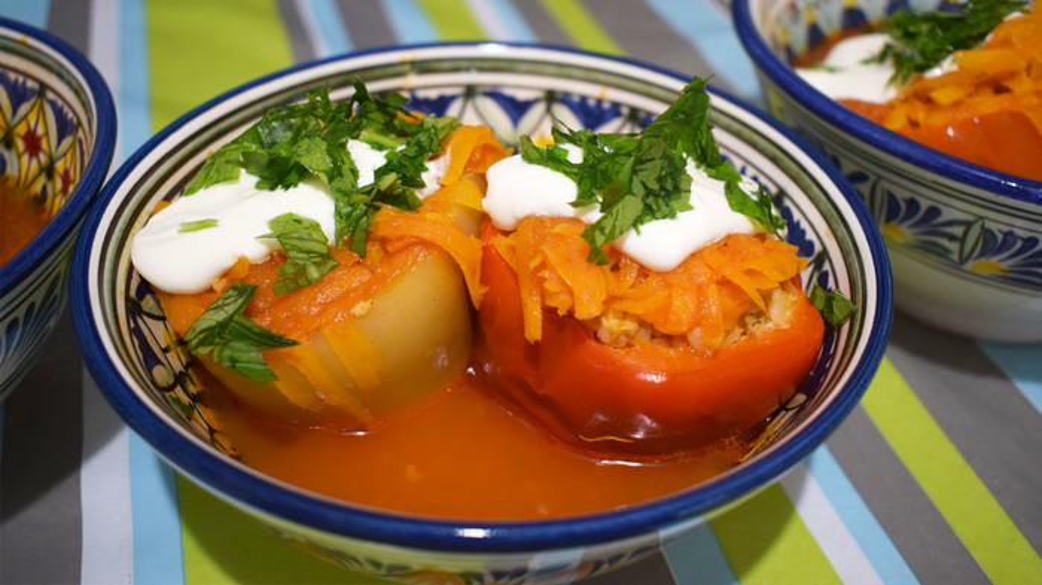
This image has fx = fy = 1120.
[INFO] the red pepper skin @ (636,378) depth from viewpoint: 26.8cm
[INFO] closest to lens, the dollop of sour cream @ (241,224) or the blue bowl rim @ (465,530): the blue bowl rim
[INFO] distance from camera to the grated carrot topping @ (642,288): 26.9cm
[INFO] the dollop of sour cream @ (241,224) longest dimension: 8.2cm
